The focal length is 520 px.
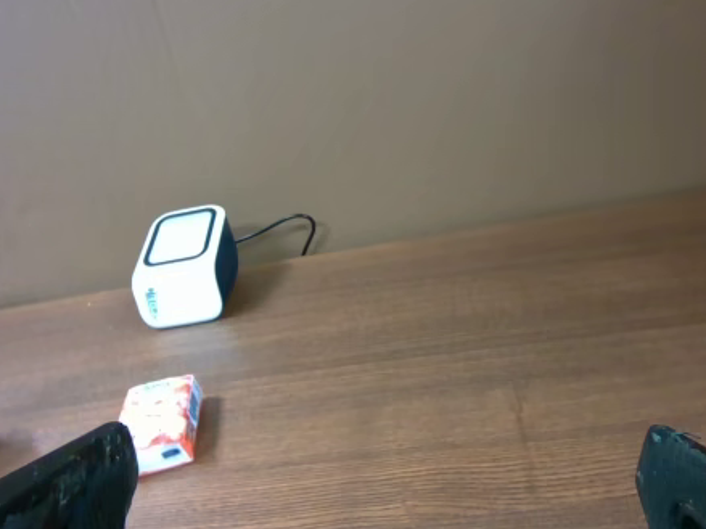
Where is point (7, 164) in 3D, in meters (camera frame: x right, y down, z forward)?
(-0.410, -0.119, 0.643)

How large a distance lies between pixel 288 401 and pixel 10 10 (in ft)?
1.66

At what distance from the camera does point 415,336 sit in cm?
44.7

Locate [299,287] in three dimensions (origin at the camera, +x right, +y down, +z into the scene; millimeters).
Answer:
(-57, 24, 578)

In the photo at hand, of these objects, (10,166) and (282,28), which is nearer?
(282,28)

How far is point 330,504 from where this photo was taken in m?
0.31

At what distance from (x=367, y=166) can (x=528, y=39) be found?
0.22 meters

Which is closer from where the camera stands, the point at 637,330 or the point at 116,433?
the point at 116,433

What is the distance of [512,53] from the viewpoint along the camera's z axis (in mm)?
540

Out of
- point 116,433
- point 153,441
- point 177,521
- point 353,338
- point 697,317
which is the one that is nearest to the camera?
point 116,433

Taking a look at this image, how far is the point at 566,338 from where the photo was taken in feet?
1.31

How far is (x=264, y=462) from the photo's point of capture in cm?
35.7

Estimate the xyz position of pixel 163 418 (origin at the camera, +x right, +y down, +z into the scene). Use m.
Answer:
(-0.132, 0.108, 0.374)

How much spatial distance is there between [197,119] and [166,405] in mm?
345

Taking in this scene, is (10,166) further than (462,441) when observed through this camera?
Yes

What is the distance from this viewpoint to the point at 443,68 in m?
0.55

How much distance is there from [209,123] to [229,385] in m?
0.31

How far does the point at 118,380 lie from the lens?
0.49 meters

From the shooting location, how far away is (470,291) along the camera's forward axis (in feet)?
1.62

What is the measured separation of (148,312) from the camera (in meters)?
0.55

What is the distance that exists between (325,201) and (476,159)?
186 mm

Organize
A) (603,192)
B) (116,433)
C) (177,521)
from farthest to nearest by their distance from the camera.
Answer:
1. (603,192)
2. (177,521)
3. (116,433)

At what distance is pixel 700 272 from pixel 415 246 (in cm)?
28.9
